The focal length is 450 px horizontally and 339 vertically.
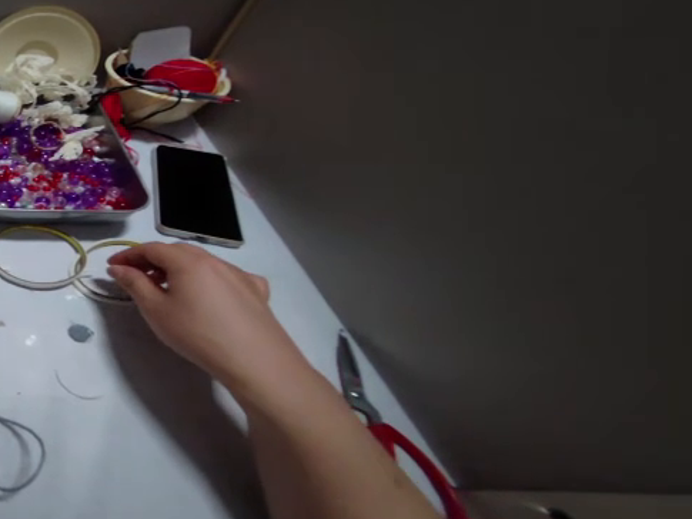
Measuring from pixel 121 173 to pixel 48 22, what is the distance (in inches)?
10.18

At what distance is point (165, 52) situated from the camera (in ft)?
1.835

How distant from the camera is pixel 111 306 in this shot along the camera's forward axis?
14.73 inches

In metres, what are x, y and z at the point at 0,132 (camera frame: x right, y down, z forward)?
(-0.259, -0.167, 0.410)

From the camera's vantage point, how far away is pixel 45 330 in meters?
0.325

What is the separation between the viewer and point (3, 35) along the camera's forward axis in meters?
0.424

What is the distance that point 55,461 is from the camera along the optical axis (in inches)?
10.92

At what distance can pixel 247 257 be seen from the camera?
499mm

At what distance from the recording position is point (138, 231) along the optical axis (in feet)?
1.461

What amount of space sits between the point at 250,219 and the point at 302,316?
0.125 metres

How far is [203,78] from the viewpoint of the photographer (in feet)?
1.764

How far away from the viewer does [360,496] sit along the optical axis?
0.293 meters

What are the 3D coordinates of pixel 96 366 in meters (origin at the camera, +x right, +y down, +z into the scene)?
(-0.127, 0.109, 0.335)

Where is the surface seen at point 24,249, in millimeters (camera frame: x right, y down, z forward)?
(-195, 1, 352)
